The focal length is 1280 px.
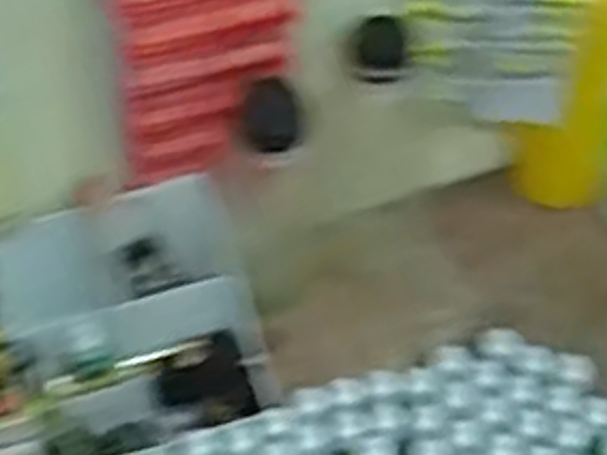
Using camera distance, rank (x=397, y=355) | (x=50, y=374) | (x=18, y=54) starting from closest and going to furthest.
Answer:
1. (x=18, y=54)
2. (x=50, y=374)
3. (x=397, y=355)

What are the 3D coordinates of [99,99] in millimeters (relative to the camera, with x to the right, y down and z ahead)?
(-115, -72, 727)

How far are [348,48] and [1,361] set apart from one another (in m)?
0.270

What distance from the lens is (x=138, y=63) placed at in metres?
0.691

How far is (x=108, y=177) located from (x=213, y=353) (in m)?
0.124

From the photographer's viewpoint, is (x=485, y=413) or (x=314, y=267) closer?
(x=485, y=413)

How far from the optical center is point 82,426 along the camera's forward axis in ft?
2.548

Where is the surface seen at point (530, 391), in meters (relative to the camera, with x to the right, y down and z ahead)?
(0.135, 0.097, 0.756)

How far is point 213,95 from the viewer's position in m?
0.714

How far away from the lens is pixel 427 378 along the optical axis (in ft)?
2.510

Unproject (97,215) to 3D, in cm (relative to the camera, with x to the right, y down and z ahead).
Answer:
(-12.6, -0.7, 78.3)

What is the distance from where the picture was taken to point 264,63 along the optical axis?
711 millimetres

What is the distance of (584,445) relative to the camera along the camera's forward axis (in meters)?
0.734

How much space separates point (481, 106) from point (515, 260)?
0.114 metres

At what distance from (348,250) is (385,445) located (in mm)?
166

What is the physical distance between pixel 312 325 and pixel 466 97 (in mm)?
176

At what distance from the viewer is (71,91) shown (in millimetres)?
716

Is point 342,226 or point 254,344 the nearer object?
point 254,344

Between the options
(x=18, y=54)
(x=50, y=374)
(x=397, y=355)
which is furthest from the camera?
(x=397, y=355)

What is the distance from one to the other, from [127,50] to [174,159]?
0.107 m

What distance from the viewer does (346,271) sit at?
0.858 metres

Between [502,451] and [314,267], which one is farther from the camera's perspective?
[314,267]

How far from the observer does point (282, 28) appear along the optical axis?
702mm
